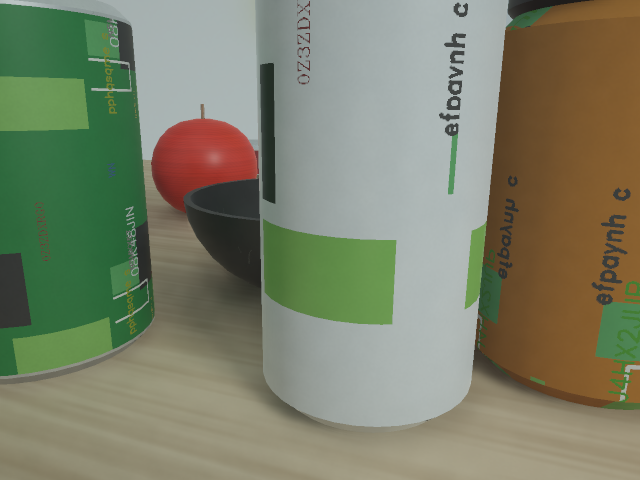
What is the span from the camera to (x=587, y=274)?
0.13 meters

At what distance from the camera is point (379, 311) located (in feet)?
0.39

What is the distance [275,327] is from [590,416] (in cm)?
9.0

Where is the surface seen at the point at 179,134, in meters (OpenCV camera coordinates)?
(-0.093, -0.070, 0.343)

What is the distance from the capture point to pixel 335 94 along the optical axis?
4.23 inches

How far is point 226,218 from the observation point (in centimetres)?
19.2

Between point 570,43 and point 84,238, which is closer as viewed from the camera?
point 570,43

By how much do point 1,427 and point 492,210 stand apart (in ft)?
0.48

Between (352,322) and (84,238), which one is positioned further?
(84,238)

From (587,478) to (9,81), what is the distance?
6.69 inches

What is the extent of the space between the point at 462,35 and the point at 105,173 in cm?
10.7

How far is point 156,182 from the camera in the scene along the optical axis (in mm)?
355

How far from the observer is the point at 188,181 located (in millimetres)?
339

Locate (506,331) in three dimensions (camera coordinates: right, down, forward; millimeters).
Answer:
(55, 27, 152)

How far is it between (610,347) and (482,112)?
71mm

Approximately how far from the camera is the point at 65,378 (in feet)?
0.52

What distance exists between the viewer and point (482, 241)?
13.0cm

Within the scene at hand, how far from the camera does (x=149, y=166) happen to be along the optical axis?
2.108ft

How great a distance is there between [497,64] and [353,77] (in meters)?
0.04

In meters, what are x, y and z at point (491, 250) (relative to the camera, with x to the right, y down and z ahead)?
(0.052, 0.003, 0.155)
